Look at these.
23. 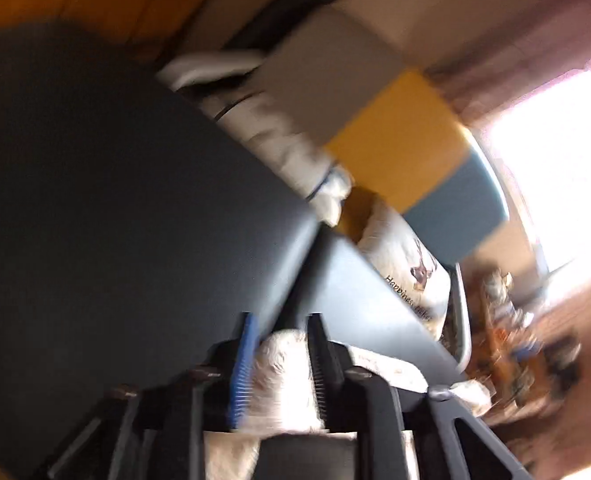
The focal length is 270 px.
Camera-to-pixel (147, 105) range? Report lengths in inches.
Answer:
Roughly 14.1 inches.
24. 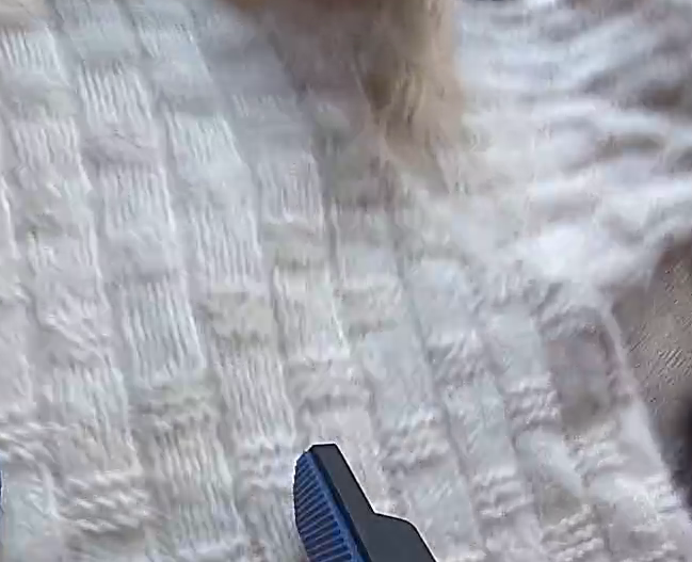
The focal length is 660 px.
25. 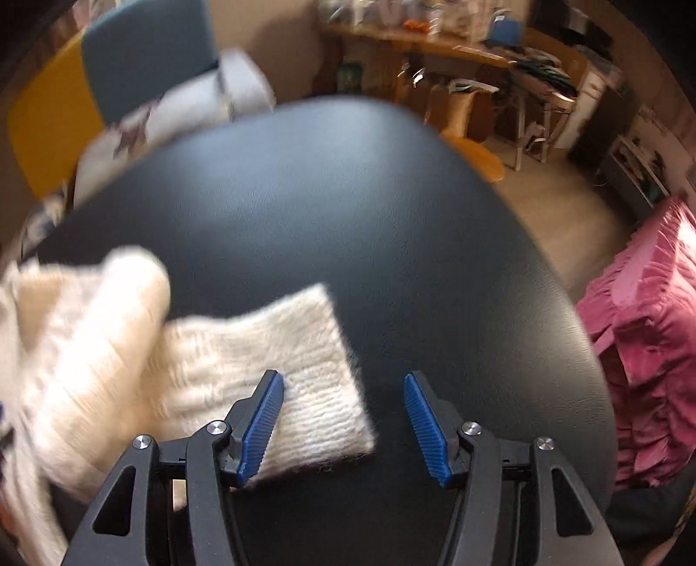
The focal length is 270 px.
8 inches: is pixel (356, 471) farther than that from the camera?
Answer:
No.
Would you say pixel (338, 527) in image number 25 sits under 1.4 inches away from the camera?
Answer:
No.
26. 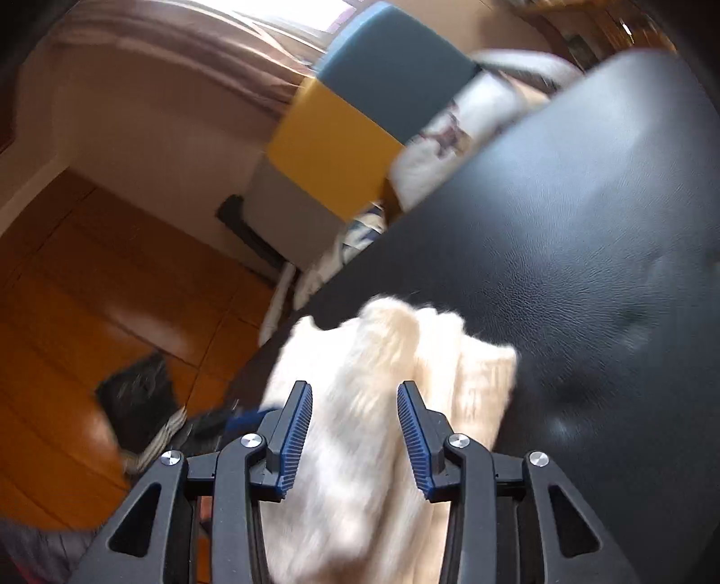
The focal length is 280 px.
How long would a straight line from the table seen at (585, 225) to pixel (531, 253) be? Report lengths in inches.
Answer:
Roughly 2.1 inches.
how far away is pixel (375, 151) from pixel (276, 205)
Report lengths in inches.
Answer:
Roughly 17.9 inches.
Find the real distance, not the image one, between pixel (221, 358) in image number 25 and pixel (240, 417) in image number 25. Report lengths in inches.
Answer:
Roughly 2.1 inches.
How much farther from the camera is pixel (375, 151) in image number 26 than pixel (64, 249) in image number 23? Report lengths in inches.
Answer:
24.1 inches.
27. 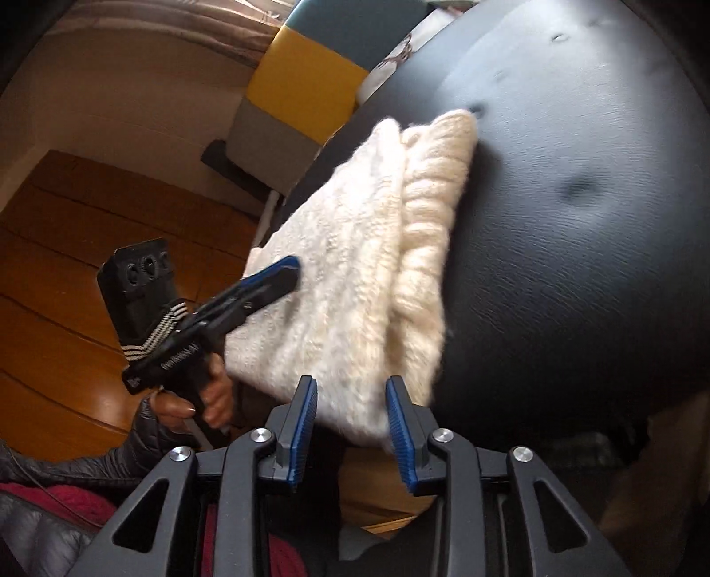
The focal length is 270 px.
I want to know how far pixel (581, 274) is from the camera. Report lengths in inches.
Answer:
Roughly 3.4 inches.
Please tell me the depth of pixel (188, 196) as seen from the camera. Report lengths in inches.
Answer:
Roughly 58.2 inches.
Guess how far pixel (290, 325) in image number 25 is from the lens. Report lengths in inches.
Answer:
Roughly 5.2 inches.
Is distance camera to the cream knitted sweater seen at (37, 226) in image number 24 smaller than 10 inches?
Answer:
Yes.
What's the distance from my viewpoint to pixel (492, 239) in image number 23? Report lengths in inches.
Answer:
Roughly 45.7 inches.
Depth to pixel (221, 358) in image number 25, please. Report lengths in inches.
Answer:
Roughly 4.8 inches.
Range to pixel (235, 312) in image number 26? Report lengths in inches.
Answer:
Roughly 61.2 inches.
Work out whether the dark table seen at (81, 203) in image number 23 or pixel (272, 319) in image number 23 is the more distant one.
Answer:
Pixel (272, 319) in image number 23.
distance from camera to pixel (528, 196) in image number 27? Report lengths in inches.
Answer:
Roughly 4.6 inches.
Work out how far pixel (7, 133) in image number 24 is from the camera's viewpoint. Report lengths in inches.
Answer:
Roughly 5.8 inches.
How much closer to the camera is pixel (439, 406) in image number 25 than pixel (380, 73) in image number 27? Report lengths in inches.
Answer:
21.6 inches.
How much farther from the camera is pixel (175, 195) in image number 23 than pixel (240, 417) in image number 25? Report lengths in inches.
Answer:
9.8 inches.
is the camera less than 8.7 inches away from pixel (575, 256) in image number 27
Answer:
Yes.
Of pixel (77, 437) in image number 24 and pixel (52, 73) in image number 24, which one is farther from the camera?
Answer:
Pixel (52, 73) in image number 24.
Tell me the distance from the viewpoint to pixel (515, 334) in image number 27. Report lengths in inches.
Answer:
Roughly 4.3 inches.
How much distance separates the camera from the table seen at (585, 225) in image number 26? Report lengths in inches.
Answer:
Roughly 5.6 inches.
